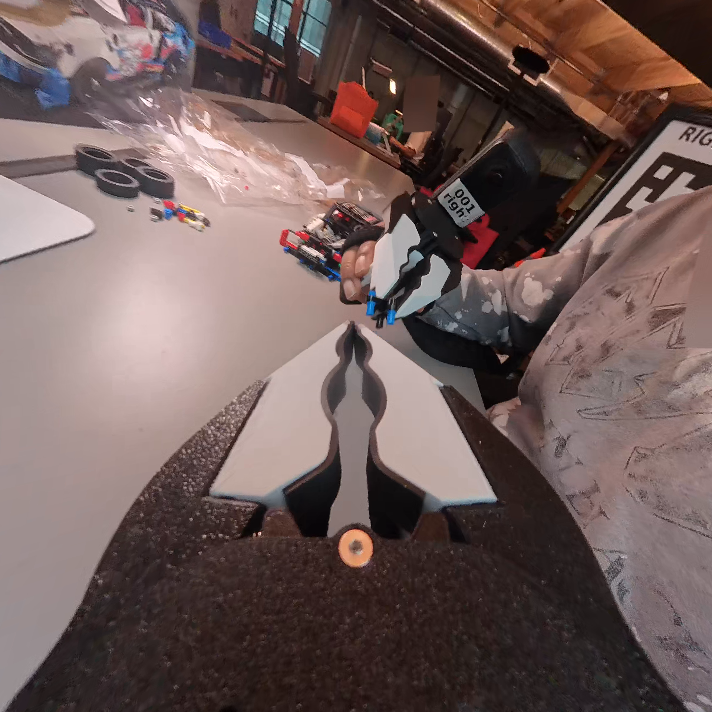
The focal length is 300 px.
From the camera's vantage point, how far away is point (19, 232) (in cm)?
25.9

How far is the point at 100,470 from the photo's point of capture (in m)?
0.169

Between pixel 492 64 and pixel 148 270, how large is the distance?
6728 mm

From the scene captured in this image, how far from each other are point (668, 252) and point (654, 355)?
0.368 ft

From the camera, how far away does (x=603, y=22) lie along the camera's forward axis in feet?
12.701

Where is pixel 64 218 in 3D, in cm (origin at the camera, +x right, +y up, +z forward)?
(-28.8, 13.6, 29.5)

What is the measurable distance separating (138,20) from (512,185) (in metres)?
0.605

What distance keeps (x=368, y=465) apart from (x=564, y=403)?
274 mm

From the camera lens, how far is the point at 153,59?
486 millimetres

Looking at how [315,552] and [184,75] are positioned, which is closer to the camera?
[315,552]

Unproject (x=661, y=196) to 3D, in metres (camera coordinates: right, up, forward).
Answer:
(0.566, 0.295, 0.553)

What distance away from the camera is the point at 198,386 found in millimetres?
232

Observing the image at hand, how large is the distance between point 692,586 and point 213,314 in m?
0.395

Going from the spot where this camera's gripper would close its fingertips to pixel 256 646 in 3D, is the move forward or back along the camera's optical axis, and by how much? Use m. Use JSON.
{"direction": "back", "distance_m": 0.111}

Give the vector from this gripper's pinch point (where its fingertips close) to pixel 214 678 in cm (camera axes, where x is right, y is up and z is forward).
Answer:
(-1.8, -5.6, -11.4)

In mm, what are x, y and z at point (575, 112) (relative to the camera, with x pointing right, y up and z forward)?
(3599, 3994, 4893)

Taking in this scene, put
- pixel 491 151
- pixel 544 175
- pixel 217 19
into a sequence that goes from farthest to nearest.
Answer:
pixel 217 19
pixel 544 175
pixel 491 151

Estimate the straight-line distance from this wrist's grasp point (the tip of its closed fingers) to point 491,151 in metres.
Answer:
0.195

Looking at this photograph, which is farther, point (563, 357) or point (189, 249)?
point (189, 249)

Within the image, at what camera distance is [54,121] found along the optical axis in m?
0.425

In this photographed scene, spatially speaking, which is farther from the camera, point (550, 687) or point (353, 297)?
point (353, 297)

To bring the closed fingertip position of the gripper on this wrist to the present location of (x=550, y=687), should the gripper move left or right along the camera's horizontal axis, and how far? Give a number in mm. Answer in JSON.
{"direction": "right", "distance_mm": 25}

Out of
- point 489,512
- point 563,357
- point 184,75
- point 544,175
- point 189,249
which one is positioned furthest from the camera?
point 544,175

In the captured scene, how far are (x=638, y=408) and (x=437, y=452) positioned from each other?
245 millimetres

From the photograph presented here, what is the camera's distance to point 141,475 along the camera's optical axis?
0.175 metres

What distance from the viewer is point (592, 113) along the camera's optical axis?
4848mm

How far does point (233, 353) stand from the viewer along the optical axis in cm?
27.0
